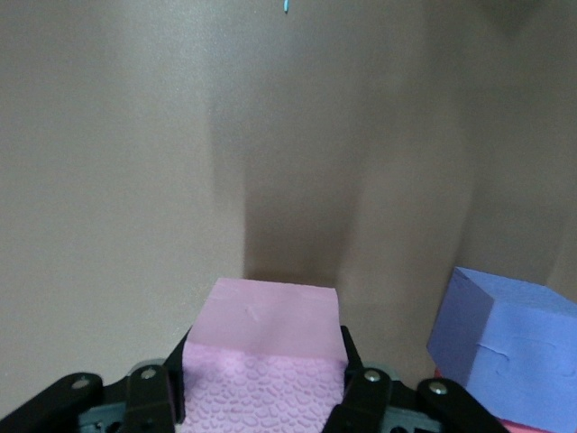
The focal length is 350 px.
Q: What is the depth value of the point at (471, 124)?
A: ~20.9 cm
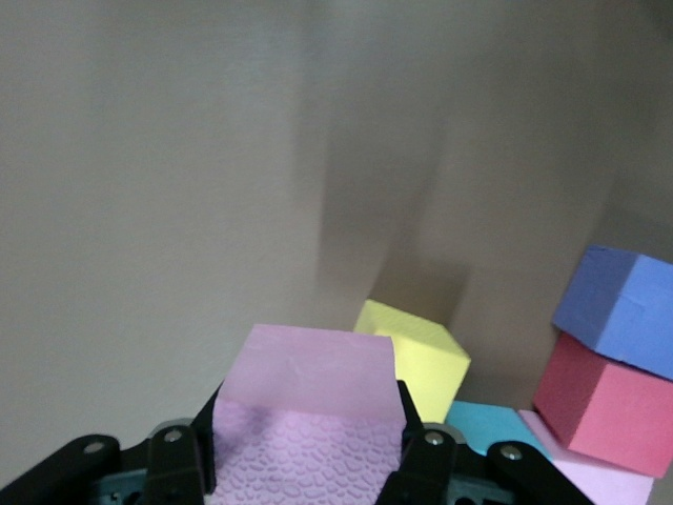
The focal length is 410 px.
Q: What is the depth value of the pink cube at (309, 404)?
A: ~12.3 cm
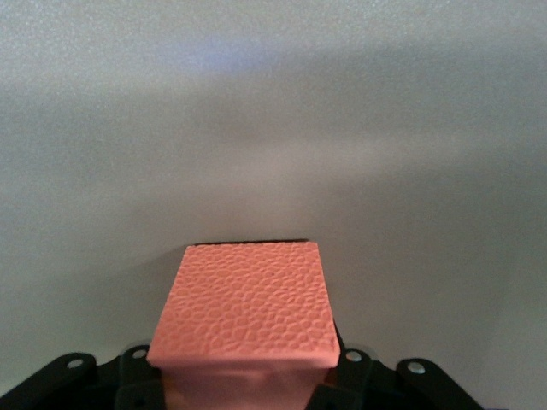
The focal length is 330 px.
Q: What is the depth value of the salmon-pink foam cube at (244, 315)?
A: ~11.3 cm
